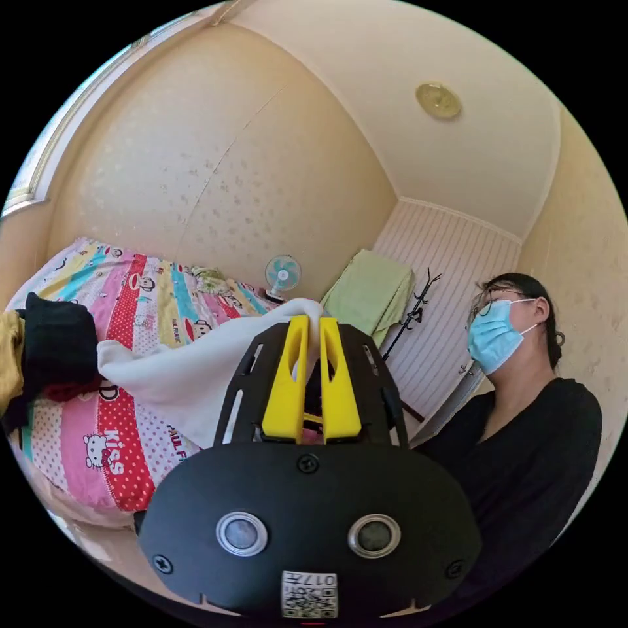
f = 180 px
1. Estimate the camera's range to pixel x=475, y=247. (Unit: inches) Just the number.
82
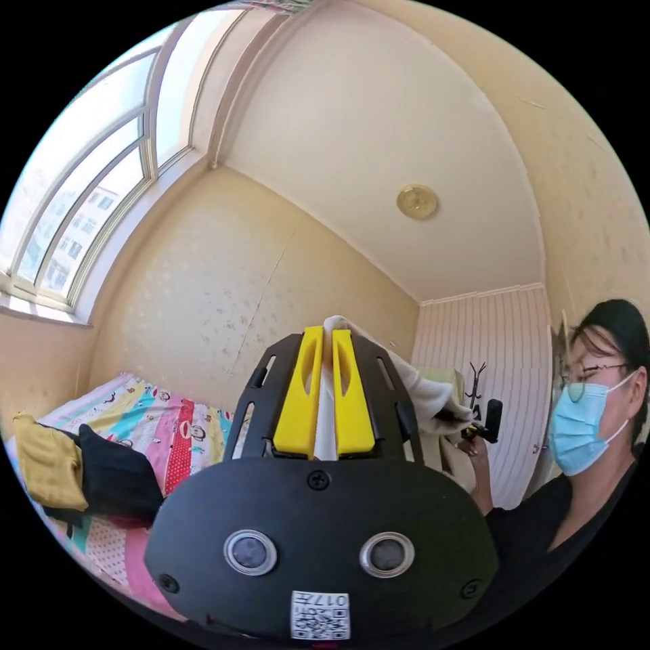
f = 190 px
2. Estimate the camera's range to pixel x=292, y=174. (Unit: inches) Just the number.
70
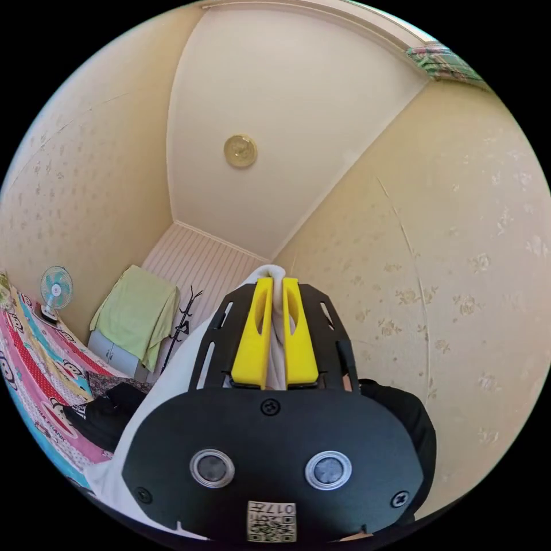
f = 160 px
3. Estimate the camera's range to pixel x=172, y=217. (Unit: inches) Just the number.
112
